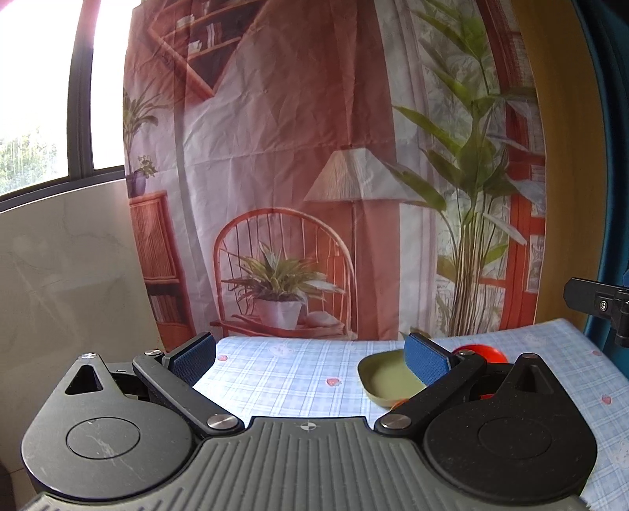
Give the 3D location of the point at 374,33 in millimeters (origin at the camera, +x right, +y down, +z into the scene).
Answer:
(158, -556, 530)

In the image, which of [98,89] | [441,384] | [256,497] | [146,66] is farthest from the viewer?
[98,89]

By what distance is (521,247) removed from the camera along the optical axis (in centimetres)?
58.7

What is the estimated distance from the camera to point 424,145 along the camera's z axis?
59.2 centimetres

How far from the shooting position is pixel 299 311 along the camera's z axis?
2.625ft

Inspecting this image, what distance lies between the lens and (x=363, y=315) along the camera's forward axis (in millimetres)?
768

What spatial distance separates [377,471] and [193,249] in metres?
0.883

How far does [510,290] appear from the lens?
61.9cm

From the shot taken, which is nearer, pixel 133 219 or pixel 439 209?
pixel 439 209

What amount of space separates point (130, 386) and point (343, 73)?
719mm

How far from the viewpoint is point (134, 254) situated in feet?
3.305

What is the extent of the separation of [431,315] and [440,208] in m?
0.276

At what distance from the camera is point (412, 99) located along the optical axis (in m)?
0.563

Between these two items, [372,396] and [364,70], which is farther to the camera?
[364,70]

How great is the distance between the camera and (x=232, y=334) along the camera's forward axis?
90.7 cm

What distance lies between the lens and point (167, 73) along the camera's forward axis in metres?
0.688

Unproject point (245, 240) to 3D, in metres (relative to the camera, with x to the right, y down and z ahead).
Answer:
(-0.170, -0.067, 0.782)

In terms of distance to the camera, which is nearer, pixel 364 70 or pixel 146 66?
pixel 364 70

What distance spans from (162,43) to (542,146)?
3.718 feet

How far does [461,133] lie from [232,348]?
75.3cm

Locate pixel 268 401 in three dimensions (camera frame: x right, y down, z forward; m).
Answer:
(-0.075, 0.252, 0.503)

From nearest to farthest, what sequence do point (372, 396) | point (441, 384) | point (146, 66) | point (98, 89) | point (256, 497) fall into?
point (256, 497)
point (441, 384)
point (372, 396)
point (146, 66)
point (98, 89)

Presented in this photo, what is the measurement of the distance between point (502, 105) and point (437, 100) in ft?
0.549
